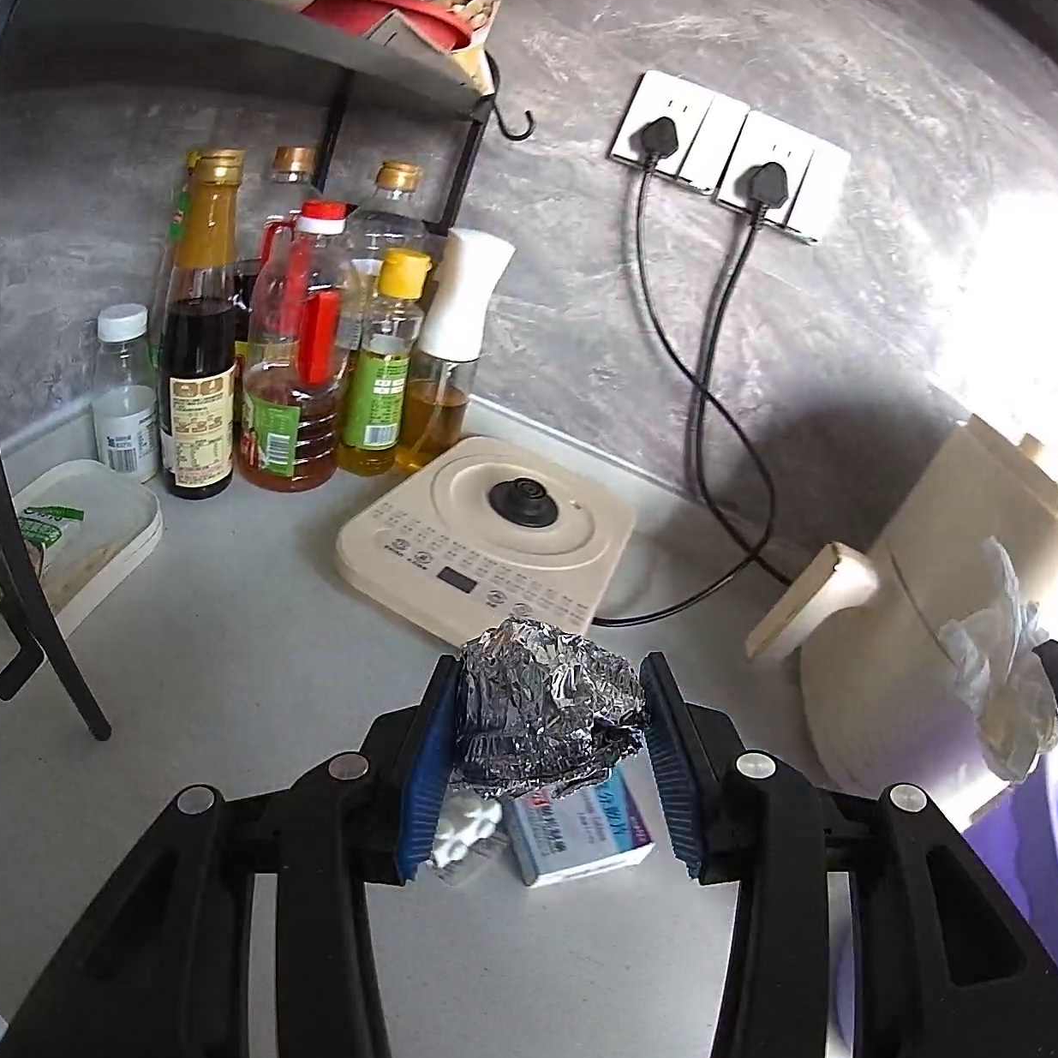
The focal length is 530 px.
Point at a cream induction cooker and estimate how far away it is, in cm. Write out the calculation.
Pixel: (489, 534)
Opposite edges: (385, 494), (599, 601)
Size in pixels = sqrt((599 - 385)^2 + (601 - 494)^2) = 239 px
Actual size ≈ 17.0 cm
Depth = focal length * actual size / size in pixels = 530 * 17.0 / 239 = 37.7 cm
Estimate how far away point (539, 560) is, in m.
0.369
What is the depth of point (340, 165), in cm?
39.1
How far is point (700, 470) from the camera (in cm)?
45.0
